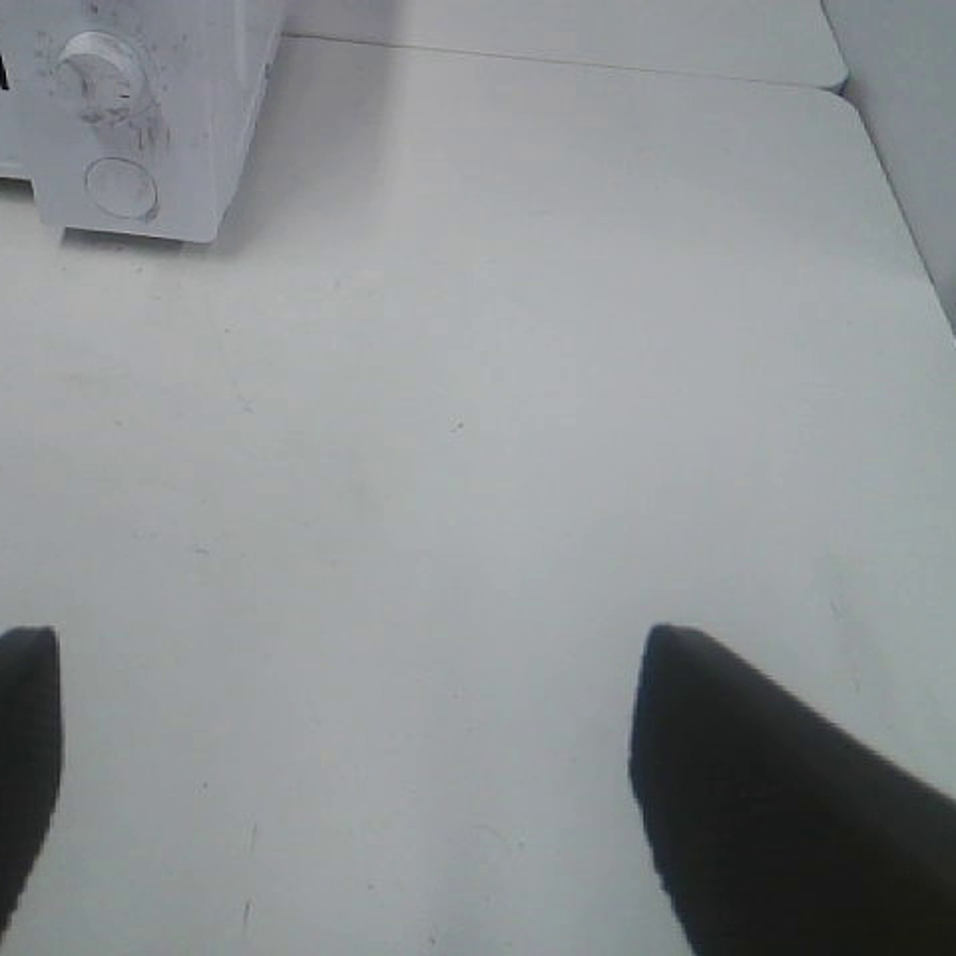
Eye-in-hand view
<question>If the camera turned toward the round button located at (120, 184) and badly overshot, from which edge of the view would the round button located at (120, 184) leave, left or right?</question>
<answer>Right.</answer>
<question>If a crop mistakenly cut the part of the white microwave located at (120, 104) out of the photo, which half was kept, right or left?</question>
<answer>Right.</answer>
